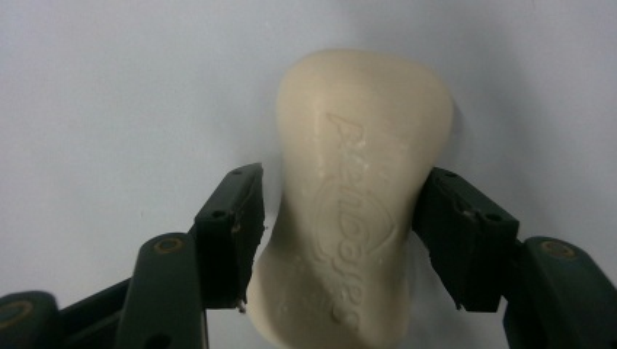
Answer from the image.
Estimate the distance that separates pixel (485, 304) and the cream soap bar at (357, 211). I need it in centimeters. 3.5
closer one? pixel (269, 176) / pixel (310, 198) pixel (310, 198)
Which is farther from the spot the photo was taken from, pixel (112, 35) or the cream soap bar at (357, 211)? pixel (112, 35)
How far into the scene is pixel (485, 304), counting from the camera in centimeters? 6.9
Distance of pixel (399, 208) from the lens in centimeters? 7.4
